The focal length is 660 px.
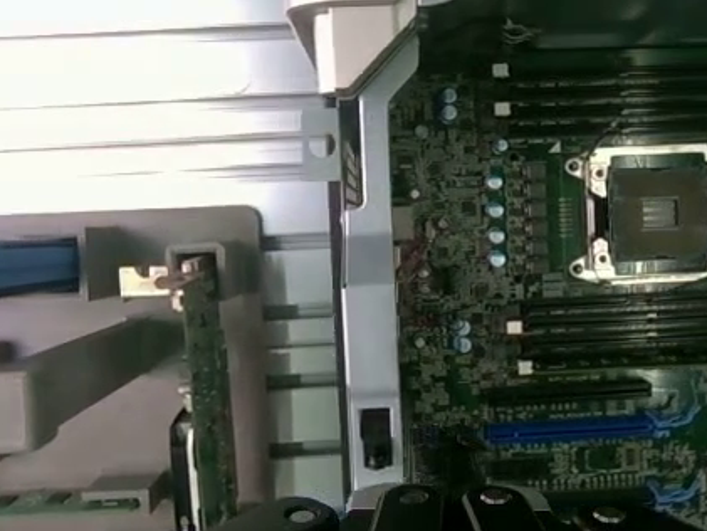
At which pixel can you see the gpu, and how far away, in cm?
(207,402), 31.8 cm

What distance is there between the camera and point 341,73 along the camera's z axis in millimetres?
209

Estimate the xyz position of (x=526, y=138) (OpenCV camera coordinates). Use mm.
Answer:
(94, -69, 349)

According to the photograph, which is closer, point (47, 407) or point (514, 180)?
point (47, 407)

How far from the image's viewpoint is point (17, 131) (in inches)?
15.15

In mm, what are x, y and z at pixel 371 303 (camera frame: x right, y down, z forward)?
(6, 12, 209)

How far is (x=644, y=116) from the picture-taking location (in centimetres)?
34.4

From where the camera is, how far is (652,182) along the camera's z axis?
346mm

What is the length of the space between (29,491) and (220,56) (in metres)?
0.27

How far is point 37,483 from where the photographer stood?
1.283 feet

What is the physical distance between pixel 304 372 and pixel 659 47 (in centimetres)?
26.6

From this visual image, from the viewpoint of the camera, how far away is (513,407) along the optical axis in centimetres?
35.9

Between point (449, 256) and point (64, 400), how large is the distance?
0.639 ft

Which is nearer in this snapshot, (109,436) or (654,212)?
(654,212)

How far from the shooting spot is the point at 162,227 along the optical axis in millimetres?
379

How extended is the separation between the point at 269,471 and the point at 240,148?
0.18 meters

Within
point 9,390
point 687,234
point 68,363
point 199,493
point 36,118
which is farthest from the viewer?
point 36,118

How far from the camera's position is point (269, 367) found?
0.39m
